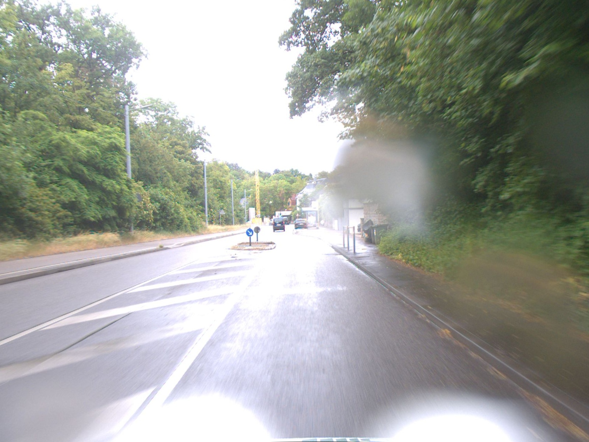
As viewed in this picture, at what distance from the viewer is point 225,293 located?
41.4ft

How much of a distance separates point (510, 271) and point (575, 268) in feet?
4.40

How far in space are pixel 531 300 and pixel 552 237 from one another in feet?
4.81

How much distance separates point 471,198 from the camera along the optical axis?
16.9 metres

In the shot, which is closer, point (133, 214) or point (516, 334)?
point (516, 334)

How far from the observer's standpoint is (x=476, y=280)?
11.5 metres

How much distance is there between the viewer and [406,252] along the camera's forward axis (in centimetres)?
1828

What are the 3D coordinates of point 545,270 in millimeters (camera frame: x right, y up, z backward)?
(3824, -723, -8930)

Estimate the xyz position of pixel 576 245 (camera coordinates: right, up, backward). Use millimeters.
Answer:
(4123, -339, -8545)

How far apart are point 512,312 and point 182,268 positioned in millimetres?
12460

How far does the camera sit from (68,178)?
3179 centimetres

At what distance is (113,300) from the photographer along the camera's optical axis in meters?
11.4

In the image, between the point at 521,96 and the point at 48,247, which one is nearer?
the point at 521,96

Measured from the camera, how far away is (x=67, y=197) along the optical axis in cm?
3061

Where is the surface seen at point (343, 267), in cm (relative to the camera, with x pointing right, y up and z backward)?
(160, -143, -1931)

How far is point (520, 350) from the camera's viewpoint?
6.44 meters

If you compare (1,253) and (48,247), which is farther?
(48,247)

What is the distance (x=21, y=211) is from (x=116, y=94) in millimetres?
26136

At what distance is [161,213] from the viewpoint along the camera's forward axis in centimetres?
5090

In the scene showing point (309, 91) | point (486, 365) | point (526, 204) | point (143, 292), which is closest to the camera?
point (486, 365)

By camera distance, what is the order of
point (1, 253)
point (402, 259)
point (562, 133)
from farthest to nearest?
point (1, 253)
point (402, 259)
point (562, 133)

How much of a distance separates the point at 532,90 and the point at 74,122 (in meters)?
43.1

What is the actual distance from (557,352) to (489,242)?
610 cm
